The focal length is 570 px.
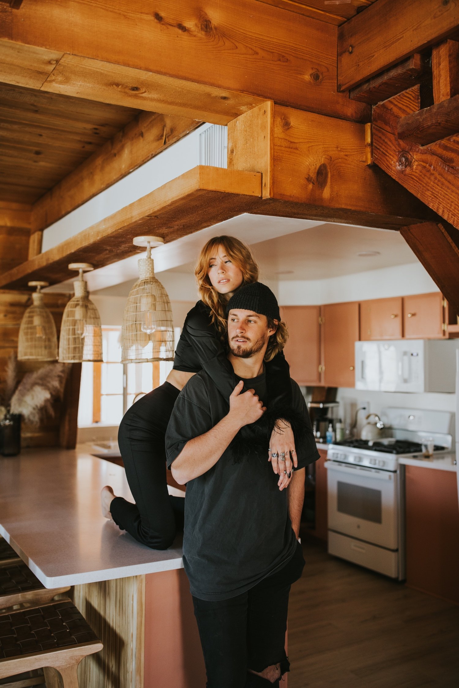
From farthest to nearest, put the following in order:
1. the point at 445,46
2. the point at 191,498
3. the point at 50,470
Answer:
the point at 50,470 > the point at 191,498 > the point at 445,46

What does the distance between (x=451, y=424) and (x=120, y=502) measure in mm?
3244

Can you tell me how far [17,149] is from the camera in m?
2.97

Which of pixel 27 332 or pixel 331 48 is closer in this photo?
pixel 331 48

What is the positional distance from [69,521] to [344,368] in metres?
3.40

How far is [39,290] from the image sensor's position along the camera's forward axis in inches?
150

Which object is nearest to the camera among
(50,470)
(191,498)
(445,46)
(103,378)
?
(445,46)

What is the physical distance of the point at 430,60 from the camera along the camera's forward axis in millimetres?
1568

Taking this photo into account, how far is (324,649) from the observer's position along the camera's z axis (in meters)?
3.19

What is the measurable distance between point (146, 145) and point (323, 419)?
143 inches

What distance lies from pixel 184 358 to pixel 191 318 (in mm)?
171

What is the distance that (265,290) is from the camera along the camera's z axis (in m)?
1.81

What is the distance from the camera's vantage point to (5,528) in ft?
7.38

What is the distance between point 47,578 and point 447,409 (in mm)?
3763

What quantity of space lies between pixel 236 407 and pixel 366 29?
1141mm

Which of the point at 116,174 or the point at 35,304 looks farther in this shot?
the point at 35,304

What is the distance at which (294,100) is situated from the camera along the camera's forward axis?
1.65 meters

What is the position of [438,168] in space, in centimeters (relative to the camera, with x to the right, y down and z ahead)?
(57, -48, 157)

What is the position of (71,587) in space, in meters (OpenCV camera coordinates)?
(-0.77, 1.18, 2.77)

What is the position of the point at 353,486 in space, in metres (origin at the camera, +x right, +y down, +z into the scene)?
(0.99, 1.14, 4.56)

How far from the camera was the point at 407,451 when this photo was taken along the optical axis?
435 centimetres

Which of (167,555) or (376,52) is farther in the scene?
(167,555)

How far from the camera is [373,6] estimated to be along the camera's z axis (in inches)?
62.1
